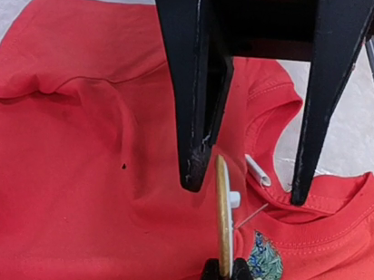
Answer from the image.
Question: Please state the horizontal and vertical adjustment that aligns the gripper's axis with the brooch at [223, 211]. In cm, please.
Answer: left by 0.0, up by 2.4

